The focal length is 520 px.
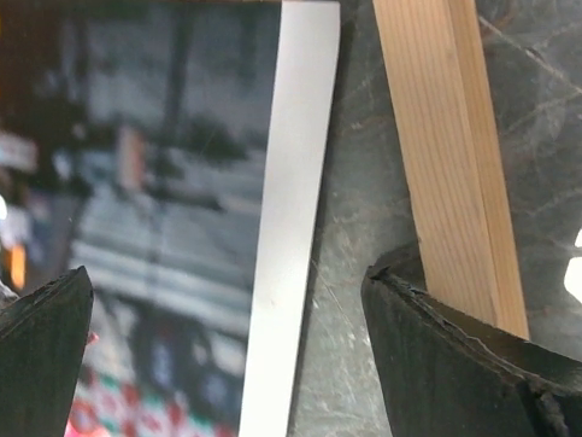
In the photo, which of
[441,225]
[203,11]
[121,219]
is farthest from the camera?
[121,219]

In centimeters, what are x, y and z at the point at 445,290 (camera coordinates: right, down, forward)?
(3.7, 1.8, 13.2)

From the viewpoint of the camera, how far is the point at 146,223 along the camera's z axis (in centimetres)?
17.9

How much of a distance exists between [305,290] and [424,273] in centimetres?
4.2

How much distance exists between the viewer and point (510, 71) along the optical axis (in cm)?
13.2

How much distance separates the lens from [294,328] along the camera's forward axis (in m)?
0.168

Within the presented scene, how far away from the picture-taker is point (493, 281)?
5.00 inches

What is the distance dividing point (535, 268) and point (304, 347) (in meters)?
0.071

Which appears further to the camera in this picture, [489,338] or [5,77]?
[5,77]

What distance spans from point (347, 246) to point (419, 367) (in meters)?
0.054

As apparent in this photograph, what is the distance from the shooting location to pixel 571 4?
4.91 inches

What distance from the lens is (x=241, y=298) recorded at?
173mm

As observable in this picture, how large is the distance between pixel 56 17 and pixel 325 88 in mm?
101

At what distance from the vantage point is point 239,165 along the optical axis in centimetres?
16.2

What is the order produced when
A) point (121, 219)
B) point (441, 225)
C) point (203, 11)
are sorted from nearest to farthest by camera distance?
point (441, 225)
point (203, 11)
point (121, 219)

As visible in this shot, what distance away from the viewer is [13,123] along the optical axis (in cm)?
19.1

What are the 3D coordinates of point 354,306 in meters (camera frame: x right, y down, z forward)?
(0.019, 0.026, 0.160)

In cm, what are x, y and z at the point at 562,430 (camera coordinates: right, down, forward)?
(3.1, 2.5, 6.4)

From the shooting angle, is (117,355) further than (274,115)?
Yes

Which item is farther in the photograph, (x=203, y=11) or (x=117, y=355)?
(x=117, y=355)

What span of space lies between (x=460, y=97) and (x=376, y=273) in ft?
0.164

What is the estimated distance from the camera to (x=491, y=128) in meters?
0.132
